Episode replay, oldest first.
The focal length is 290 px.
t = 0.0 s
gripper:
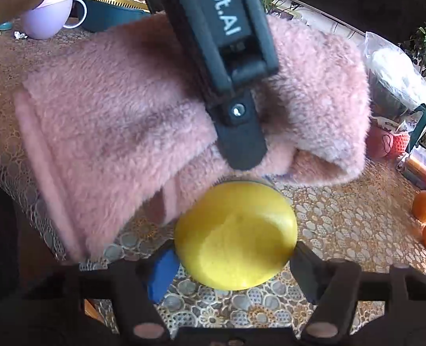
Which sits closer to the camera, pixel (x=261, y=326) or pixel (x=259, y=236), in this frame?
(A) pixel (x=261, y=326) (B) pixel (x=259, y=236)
(B)
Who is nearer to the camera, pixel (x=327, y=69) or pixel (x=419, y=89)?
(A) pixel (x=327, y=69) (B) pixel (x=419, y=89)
(A)
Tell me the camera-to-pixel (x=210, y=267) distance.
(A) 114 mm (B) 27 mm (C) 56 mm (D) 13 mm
(A)
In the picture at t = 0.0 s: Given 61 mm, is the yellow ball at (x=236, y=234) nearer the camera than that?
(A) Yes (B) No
(B)
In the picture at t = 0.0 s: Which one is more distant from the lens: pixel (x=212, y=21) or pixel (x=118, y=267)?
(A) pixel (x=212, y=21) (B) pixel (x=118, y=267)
(B)
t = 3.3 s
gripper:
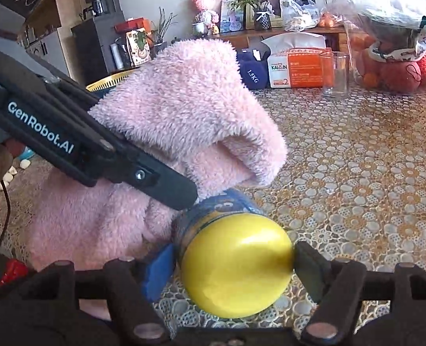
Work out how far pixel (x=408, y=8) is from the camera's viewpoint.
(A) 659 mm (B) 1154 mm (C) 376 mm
(C)
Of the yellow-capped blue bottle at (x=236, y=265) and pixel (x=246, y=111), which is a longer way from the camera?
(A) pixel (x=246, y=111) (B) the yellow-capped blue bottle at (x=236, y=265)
(A)
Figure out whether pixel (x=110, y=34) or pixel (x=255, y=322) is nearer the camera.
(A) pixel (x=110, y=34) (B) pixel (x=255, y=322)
(B)
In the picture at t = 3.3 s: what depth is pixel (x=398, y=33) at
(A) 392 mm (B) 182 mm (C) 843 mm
(A)
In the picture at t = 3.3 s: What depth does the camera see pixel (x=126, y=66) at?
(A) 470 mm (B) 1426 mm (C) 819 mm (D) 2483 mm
(D)
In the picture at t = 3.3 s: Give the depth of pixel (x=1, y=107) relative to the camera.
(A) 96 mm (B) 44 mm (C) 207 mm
(A)
